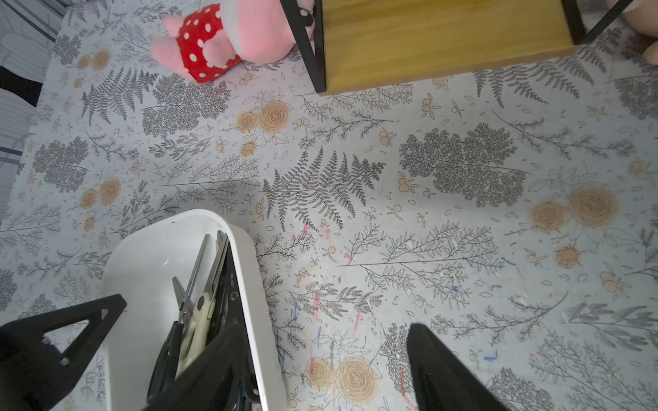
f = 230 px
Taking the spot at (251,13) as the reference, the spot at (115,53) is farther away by 14.2 cm.
